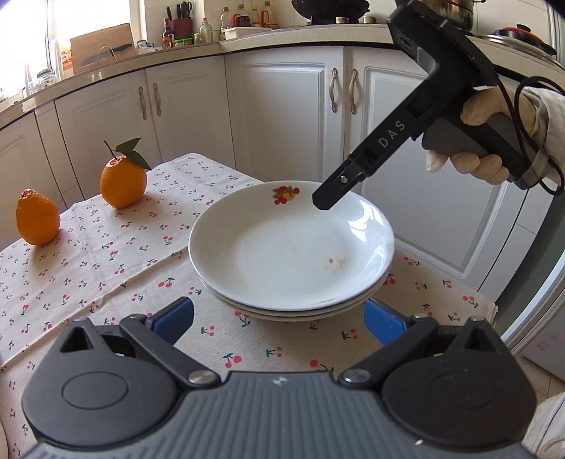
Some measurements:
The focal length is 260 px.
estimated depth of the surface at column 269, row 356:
182 millimeters
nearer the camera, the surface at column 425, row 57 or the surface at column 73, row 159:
the surface at column 425, row 57
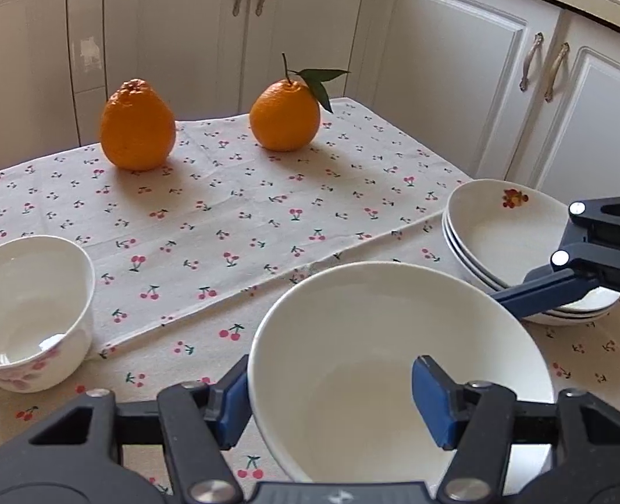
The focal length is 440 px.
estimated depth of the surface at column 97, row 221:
356 millimeters
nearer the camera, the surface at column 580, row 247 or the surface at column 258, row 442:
the surface at column 580, row 247
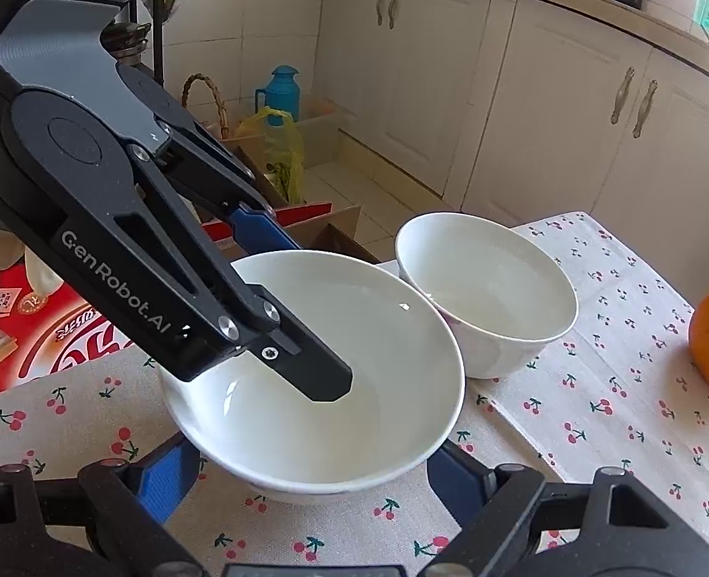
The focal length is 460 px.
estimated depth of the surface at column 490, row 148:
1189 millimeters
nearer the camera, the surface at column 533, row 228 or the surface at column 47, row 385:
the surface at column 47, row 385
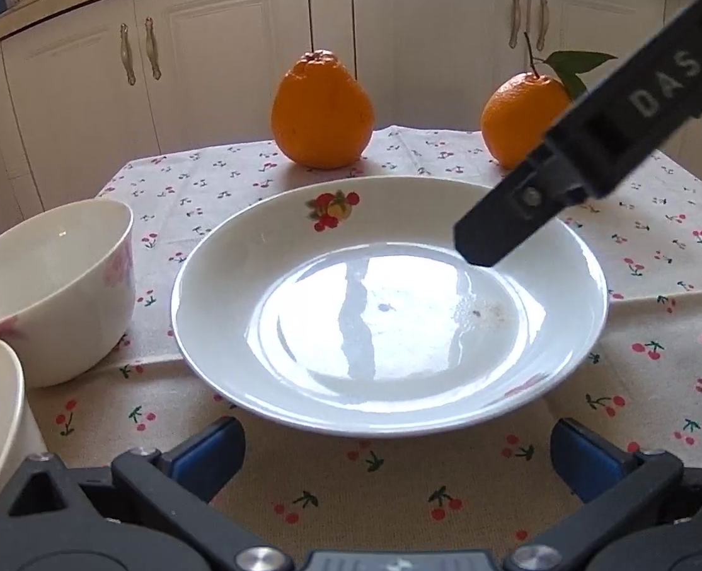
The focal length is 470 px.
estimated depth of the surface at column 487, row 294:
219 millimeters
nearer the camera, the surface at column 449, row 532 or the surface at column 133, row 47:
the surface at column 449, row 532
